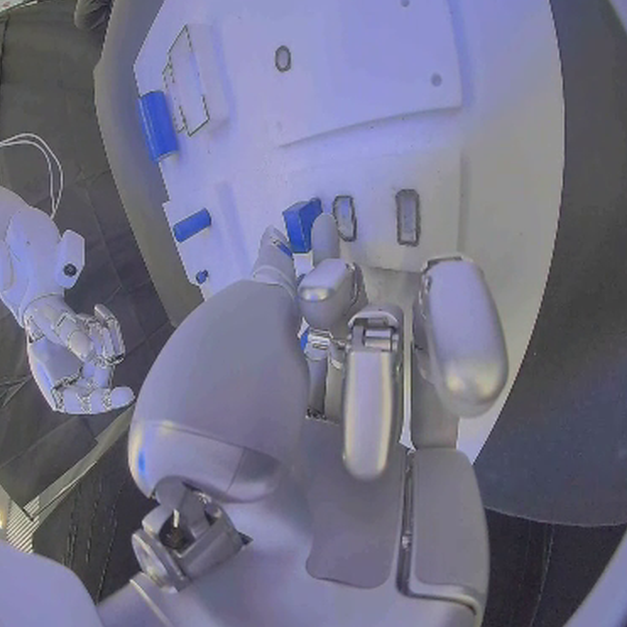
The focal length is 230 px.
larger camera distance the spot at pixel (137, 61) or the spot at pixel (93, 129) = spot at pixel (93, 129)
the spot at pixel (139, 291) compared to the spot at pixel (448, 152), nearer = spot at pixel (448, 152)
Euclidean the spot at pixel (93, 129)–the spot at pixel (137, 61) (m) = 0.792
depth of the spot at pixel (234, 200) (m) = 0.185
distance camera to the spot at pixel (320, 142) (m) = 0.119
